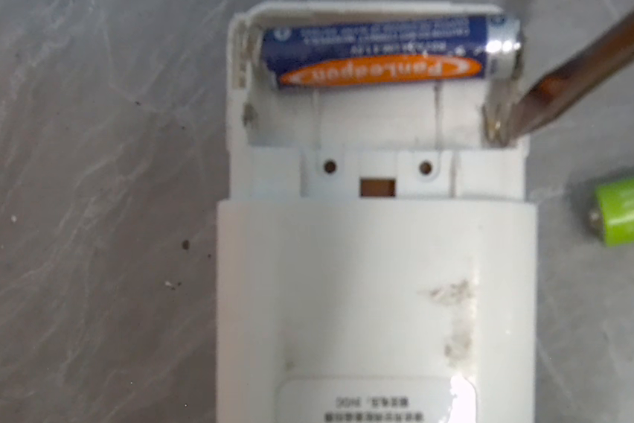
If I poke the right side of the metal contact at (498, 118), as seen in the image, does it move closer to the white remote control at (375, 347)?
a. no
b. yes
b. yes
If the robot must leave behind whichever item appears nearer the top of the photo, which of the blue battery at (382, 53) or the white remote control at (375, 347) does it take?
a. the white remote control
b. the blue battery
a. the white remote control
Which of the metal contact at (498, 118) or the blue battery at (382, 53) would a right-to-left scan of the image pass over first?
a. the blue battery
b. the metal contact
b. the metal contact
